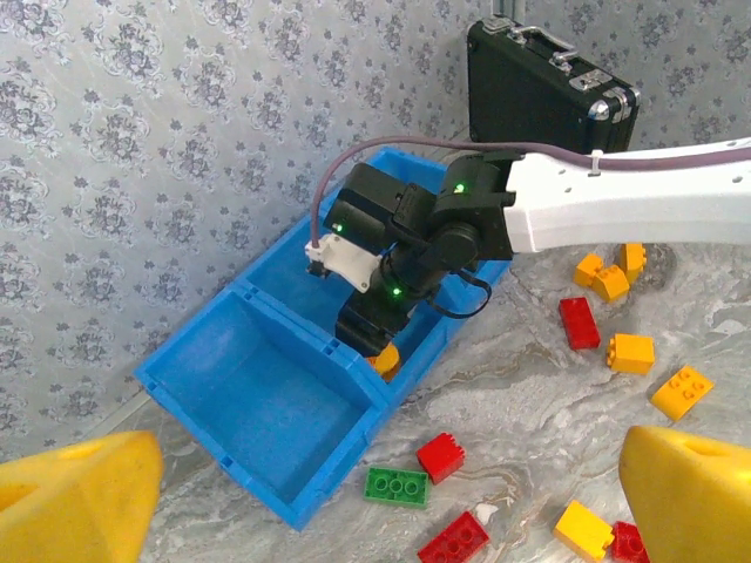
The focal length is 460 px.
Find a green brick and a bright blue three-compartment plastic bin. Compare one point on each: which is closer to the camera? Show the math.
Green brick: at (397, 487), depth ≈ 48.1 cm
Bright blue three-compartment plastic bin: at (288, 407), depth ≈ 57.1 cm
Depths: 48.1 < 57.1
Closer: green brick
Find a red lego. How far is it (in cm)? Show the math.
Position in the image: (439, 456)
Edges: (424, 468), (457, 446)
Size in pixels = √((457 − 424)² + (468 − 446)²) = 40 px
Actual size ≈ 4.1 cm
Depth = focal length × actual size ÷ size in pixels = 460 × 4.1 ÷ 40 = 47.1 cm
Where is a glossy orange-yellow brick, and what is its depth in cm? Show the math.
Position in the image: (684, 389)
Edges: (663, 411), (699, 374)
Size in pixels = √((699 − 663)² + (411 − 374)²) = 52 px
Actual size ≈ 5.7 cm
Depth = focal length × actual size ÷ size in pixels = 460 × 5.7 ÷ 52 = 50.4 cm
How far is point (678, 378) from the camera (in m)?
0.49
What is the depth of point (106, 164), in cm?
48.2
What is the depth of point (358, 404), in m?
0.54
